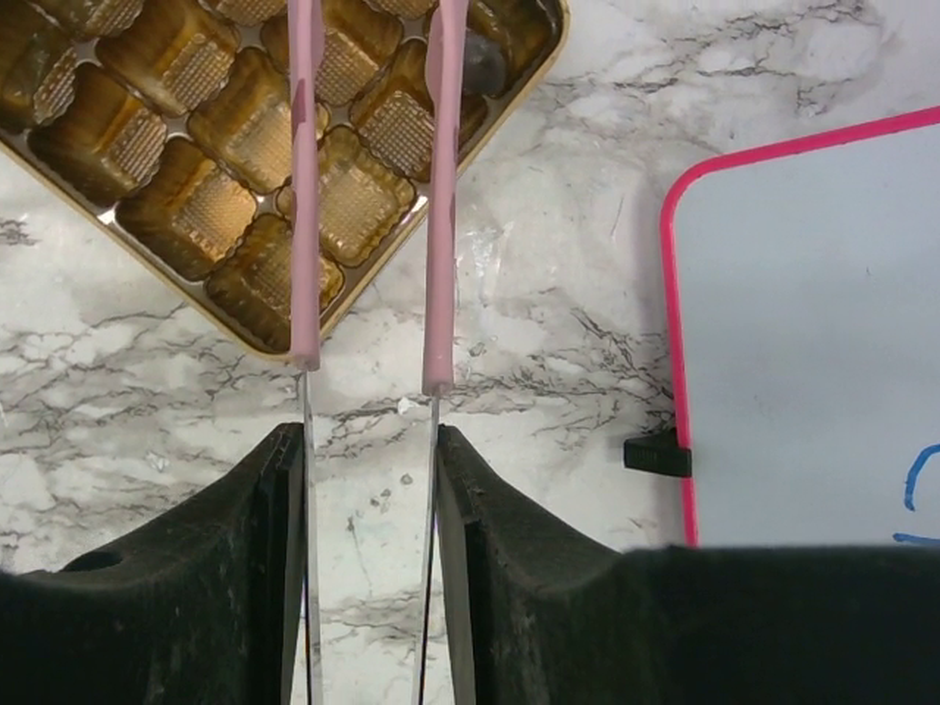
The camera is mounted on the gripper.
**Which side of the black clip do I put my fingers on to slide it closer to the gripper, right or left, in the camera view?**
right

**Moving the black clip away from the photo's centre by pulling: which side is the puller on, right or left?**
right

